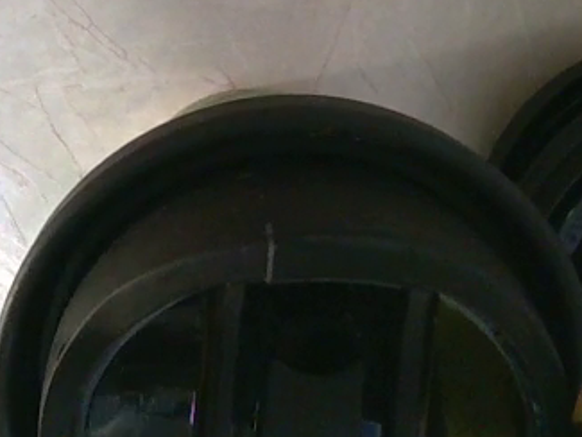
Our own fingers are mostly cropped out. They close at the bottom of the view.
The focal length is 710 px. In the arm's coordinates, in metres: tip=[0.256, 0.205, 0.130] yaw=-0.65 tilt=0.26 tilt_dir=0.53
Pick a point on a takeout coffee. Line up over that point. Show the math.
Takeout coffee: at (292, 316)
Where the gripper would land: (220, 403)
Gap right in the image: about 0.010 m
Gap up in the image: about 0.013 m
Image right, in the arm's axes = (cos(yaw), sin(yaw)) = (cos(-0.65), sin(-0.65)) = (0.796, -0.605)
Image up, in the arm's axes = (-sin(yaw), cos(yaw)) = (0.605, 0.796)
Move = gap right * image right + gap up * image up = 0.010 * (0.796, -0.605) + 0.013 * (0.605, 0.796) = (0.016, 0.004) m
Target = tip + move = (0.256, 0.205) + (0.016, 0.004) = (0.272, 0.209) m
Distance to move = sqrt(0.016^2 + 0.004^2) = 0.016 m
Already lined up (within 0.02 m)? 0.016 < 0.02, so yes
